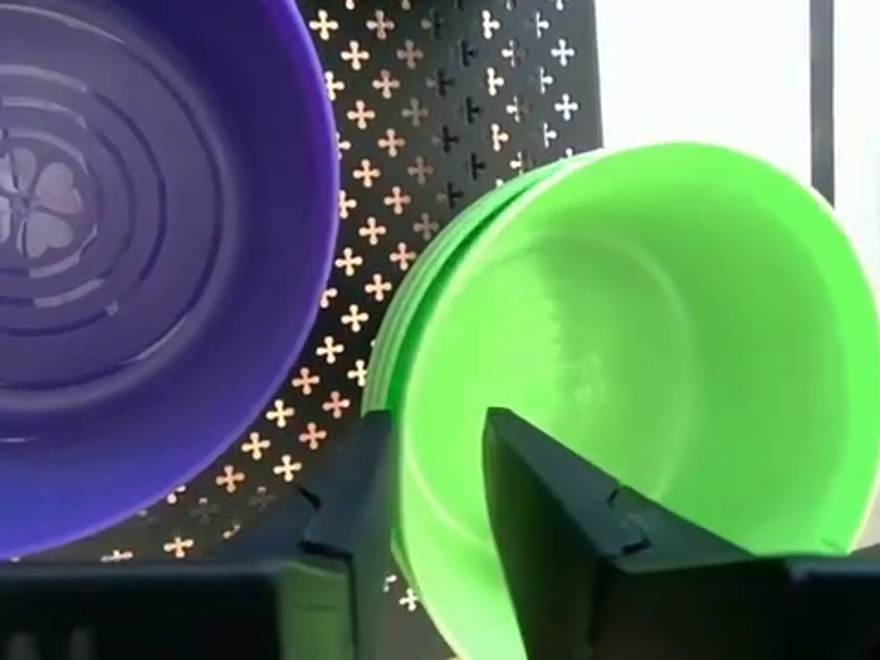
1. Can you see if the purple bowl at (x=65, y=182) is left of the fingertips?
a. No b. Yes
b
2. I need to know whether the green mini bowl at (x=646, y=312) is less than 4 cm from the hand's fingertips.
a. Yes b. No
b
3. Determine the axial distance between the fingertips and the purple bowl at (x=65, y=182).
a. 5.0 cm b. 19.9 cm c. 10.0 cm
a
